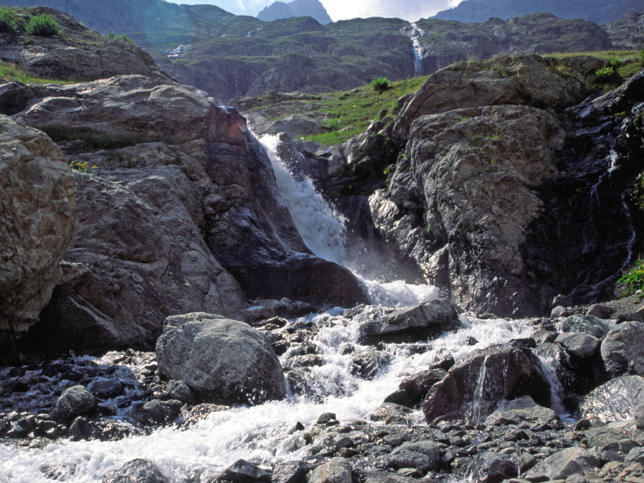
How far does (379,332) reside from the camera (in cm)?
1122

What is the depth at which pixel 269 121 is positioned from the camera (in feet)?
123

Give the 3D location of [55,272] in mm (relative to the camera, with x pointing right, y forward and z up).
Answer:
(-5900, 9617, -692)

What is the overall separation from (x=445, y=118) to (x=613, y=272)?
906cm

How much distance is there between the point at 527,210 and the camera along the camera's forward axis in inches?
642

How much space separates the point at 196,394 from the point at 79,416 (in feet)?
6.43

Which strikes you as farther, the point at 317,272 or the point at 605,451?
the point at 317,272

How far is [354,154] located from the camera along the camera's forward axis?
86.1 ft

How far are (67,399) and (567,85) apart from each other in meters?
22.5

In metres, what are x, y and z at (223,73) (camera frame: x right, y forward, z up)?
(-17.03, 76.02, 29.04)

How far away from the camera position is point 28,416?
254 inches

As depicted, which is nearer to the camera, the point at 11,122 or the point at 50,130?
the point at 11,122

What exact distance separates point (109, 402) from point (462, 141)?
626 inches

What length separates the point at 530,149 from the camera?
17463mm

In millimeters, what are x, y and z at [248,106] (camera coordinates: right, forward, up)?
(-7812, 47051, 14345)

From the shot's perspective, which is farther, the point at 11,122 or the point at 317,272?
the point at 317,272

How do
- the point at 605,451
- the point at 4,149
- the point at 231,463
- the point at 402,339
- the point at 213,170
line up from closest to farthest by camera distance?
the point at 605,451 < the point at 231,463 < the point at 4,149 < the point at 402,339 < the point at 213,170

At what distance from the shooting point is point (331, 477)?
475cm

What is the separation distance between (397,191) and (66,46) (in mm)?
23629

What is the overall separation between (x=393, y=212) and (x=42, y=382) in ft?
54.9

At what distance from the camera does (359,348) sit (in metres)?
10.6

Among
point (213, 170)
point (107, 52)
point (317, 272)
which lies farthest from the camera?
point (107, 52)

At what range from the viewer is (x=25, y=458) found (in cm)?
539
